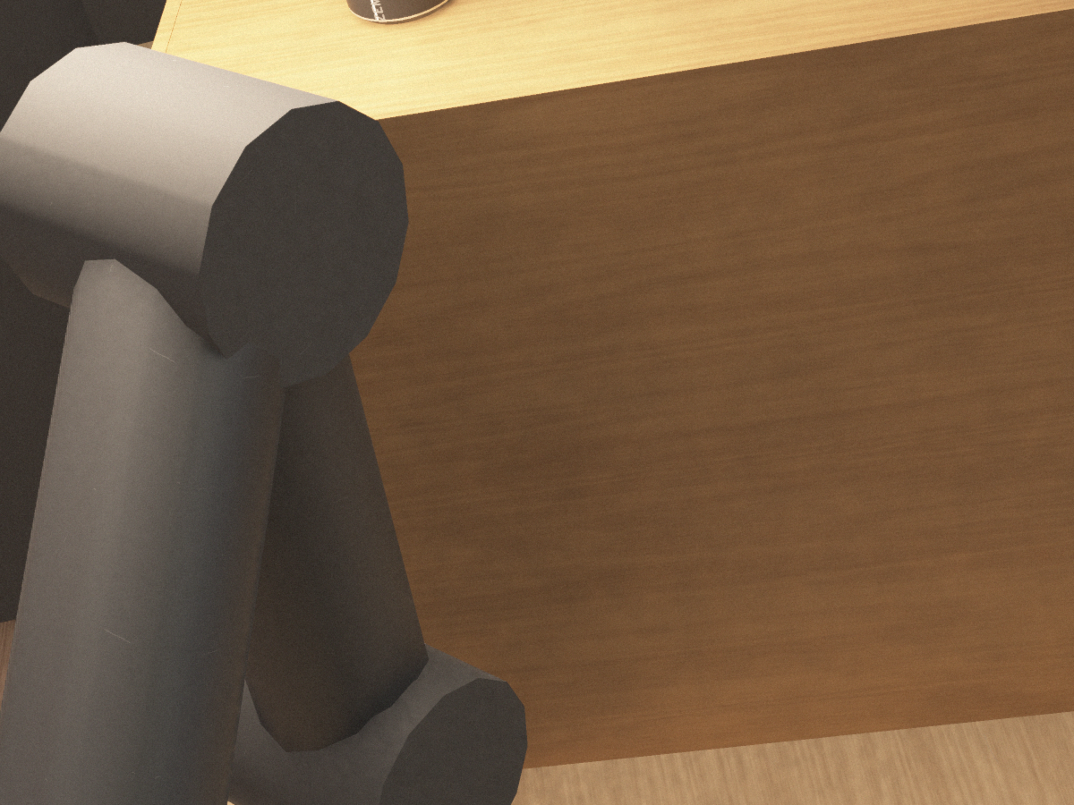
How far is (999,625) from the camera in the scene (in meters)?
1.027

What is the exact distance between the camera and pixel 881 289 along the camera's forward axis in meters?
0.883

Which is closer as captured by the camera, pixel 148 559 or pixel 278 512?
pixel 148 559

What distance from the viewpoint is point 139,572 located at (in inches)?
26.25

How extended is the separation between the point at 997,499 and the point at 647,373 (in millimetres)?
187

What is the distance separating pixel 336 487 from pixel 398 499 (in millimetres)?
191

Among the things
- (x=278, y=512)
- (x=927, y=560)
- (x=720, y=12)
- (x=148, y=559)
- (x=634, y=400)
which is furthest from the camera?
(x=927, y=560)

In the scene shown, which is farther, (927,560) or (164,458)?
(927,560)

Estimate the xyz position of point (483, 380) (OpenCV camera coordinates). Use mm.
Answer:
(-25, -10, 926)

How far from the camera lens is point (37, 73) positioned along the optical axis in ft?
6.578

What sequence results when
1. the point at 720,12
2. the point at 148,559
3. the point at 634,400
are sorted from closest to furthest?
1. the point at 148,559
2. the point at 720,12
3. the point at 634,400

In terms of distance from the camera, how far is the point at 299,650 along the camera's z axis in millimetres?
827

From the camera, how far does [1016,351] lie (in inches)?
35.59

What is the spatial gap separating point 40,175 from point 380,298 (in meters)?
0.130

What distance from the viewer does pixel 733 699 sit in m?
1.073

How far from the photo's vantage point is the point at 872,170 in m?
0.840

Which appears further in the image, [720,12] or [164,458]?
[720,12]

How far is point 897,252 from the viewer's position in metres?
0.869

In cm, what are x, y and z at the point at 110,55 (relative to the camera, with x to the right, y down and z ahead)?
(-15.7, -12.8, 74.0)

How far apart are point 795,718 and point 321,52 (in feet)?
1.468

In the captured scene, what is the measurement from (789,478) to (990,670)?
0.179 metres

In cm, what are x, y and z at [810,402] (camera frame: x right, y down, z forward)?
(12.6, 0.0, 92.9)

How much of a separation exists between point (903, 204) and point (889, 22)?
84 millimetres
